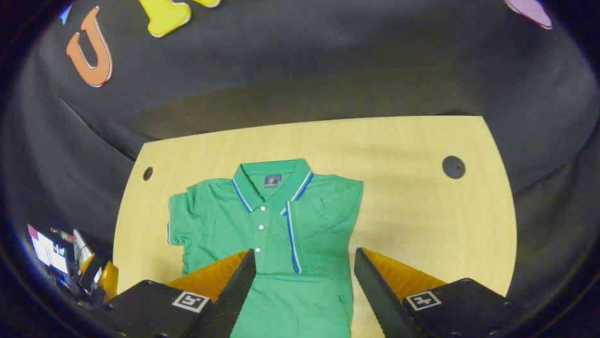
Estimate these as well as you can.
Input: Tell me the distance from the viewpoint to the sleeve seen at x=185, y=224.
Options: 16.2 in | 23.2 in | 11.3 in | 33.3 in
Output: 16.2 in
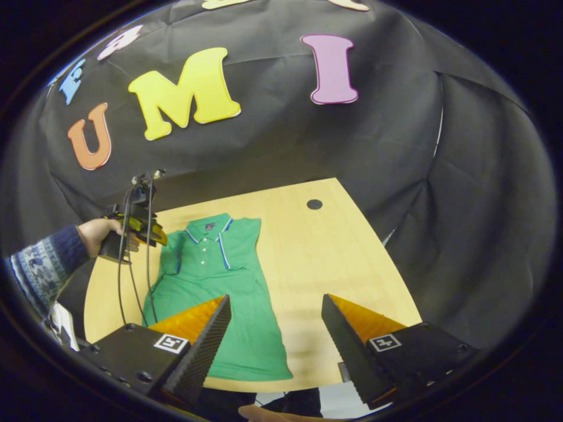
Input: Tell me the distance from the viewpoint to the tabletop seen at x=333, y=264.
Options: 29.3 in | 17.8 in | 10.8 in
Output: 17.8 in
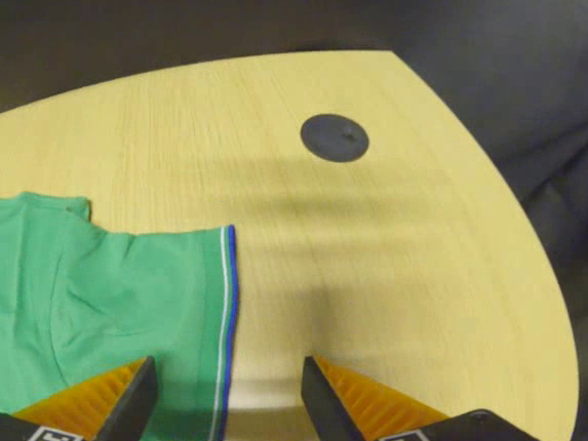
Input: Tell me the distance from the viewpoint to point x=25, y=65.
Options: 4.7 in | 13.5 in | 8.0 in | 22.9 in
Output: 8.0 in
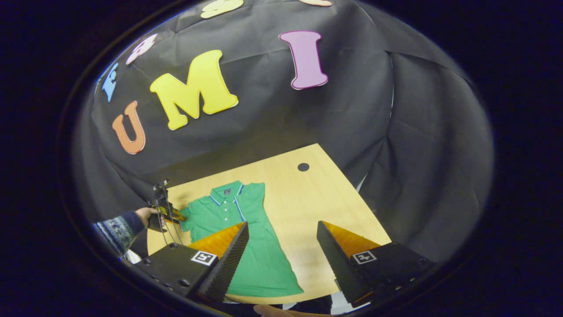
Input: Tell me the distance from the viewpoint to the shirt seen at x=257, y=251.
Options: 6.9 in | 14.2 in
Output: 14.2 in
